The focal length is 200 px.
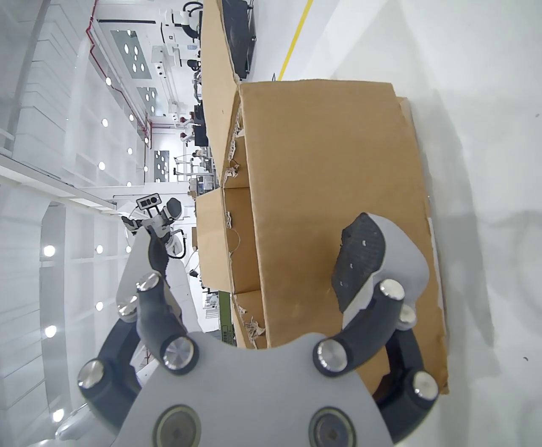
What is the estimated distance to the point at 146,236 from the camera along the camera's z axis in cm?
10.1

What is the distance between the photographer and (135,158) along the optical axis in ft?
22.025

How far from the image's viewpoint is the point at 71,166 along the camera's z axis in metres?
4.338

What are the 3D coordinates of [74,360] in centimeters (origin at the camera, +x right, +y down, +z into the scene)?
(-430.5, 328.1, 416.0)

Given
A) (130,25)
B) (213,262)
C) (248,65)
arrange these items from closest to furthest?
(213,262)
(248,65)
(130,25)

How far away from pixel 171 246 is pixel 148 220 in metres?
0.124

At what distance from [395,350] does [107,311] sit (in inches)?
292.25

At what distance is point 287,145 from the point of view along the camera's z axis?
135 mm

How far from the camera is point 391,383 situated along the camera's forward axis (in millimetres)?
64

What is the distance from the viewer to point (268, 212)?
0.132m

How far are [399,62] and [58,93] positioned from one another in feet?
20.349

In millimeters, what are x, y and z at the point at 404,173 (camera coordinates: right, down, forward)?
(103, -31, 143)

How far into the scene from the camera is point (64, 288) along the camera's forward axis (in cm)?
423.6

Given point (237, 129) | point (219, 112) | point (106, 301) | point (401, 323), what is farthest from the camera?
point (106, 301)

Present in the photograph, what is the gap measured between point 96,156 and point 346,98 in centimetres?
698.9

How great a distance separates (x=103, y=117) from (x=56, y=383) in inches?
254.14

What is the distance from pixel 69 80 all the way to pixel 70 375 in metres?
6.531

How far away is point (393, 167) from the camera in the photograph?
0.143 meters

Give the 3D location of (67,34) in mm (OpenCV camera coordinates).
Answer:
(-4069, -3789, 3614)

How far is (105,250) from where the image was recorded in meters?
5.717

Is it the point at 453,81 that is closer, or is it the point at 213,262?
the point at 453,81

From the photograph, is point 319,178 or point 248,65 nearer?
point 319,178

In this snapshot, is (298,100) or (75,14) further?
(75,14)
